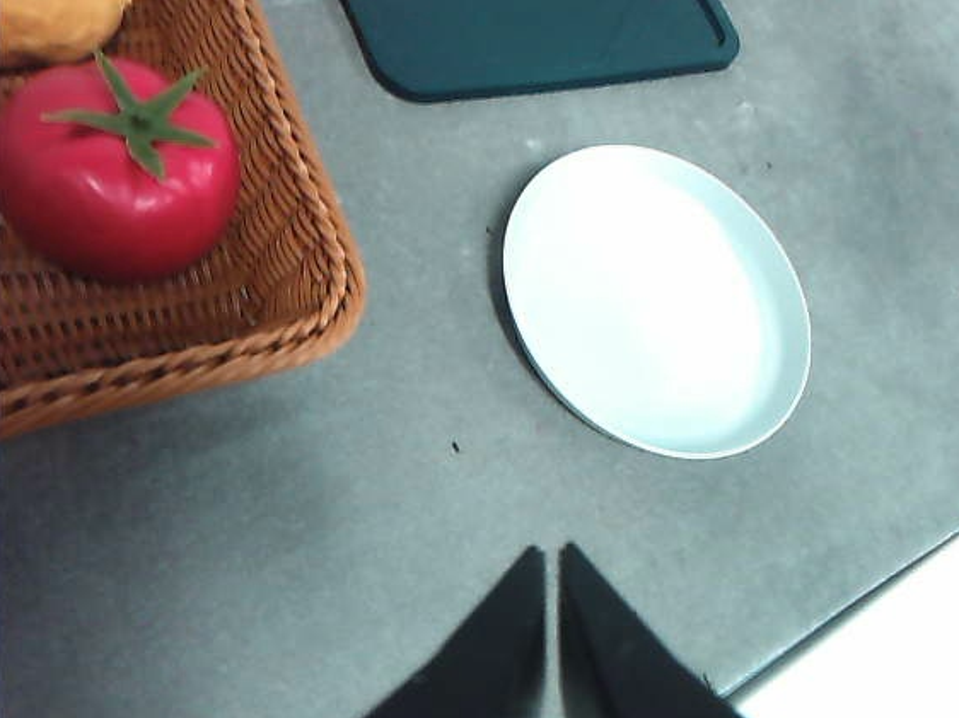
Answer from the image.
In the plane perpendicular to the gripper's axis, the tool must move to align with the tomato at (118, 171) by six inches to the left and two inches up.
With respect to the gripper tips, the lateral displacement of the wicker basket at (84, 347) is seven inches to the left.
